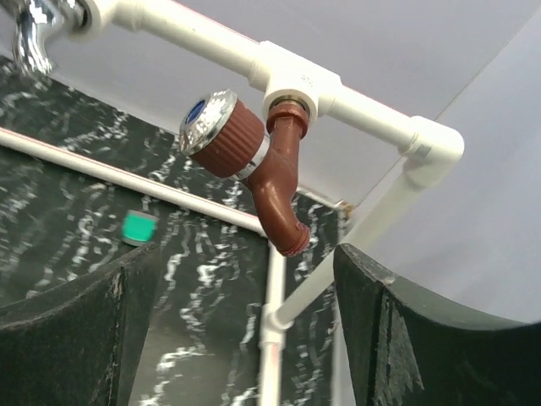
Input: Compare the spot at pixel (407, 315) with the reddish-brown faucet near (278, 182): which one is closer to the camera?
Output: spot at pixel (407, 315)
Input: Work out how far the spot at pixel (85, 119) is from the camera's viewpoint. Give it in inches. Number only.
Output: 26.8
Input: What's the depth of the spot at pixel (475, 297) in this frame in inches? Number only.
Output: 16.4
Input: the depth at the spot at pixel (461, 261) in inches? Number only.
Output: 18.2
